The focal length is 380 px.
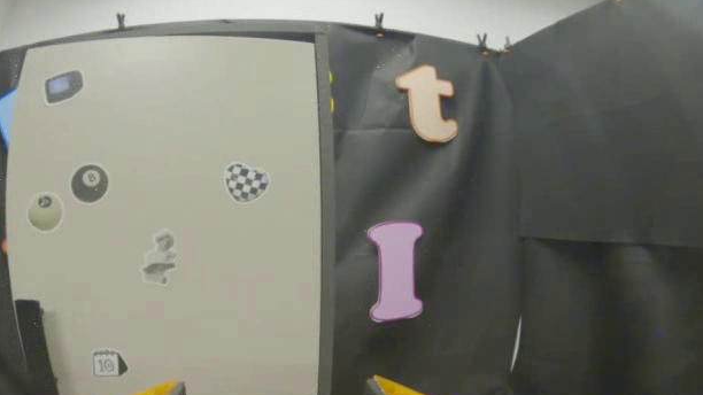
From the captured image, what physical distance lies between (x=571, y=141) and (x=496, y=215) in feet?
1.167

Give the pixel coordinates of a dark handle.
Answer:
(37, 351)

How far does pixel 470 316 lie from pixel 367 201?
509 mm

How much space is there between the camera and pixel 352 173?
994 mm

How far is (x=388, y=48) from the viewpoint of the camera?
1084 mm

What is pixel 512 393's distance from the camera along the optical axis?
1.043 meters

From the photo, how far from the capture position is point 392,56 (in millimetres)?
1082

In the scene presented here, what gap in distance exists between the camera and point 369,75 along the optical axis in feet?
3.444

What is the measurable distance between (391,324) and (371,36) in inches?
38.08

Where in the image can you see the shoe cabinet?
[171,271]

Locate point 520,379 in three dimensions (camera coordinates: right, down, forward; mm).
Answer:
(609, 647, 1033)

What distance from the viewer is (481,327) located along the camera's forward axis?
106.1 centimetres

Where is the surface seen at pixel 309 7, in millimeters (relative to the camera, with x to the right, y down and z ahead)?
(-94, -720, 1088)

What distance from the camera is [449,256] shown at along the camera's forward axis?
1.054 meters

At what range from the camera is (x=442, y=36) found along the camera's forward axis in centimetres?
118.2

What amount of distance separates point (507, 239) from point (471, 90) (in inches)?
21.25
